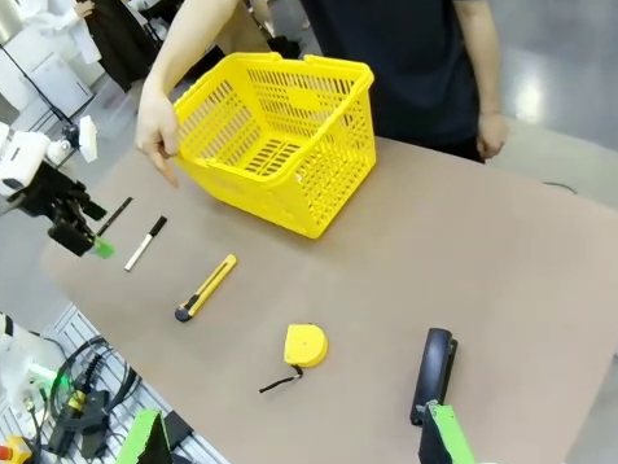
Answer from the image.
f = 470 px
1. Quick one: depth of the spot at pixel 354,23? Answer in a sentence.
The distance between the lens and the spot at pixel 354,23 is 0.835 metres.
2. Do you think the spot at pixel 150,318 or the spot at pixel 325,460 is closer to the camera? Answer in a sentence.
Of the spot at pixel 325,460 and the spot at pixel 150,318, the one nearer the lens is the spot at pixel 325,460.
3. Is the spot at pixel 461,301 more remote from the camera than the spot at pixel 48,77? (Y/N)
N
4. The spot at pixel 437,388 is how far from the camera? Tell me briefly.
The spot at pixel 437,388 sits 0.510 metres from the camera.
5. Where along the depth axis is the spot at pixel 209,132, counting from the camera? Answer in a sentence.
In camera coordinates, the spot at pixel 209,132 has a depth of 0.880 metres.
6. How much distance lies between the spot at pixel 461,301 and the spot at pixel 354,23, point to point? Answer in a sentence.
In the real scene, the spot at pixel 461,301 and the spot at pixel 354,23 are separated by 0.551 metres, point to point.
